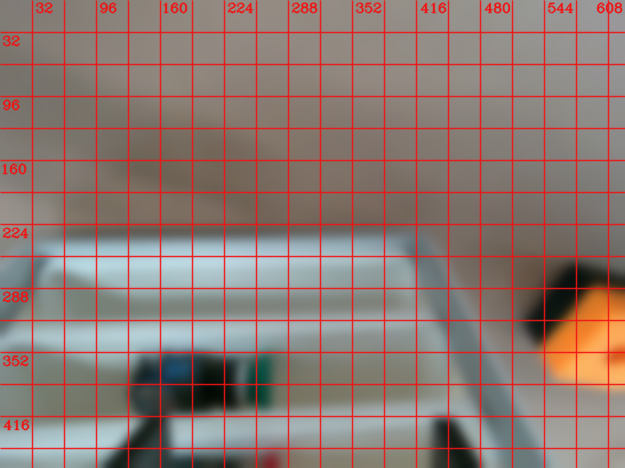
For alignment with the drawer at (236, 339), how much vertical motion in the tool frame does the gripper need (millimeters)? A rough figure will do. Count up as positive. 16
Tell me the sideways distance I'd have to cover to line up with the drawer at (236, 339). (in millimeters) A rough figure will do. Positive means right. -44
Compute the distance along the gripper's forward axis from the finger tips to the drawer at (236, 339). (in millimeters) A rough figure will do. 95
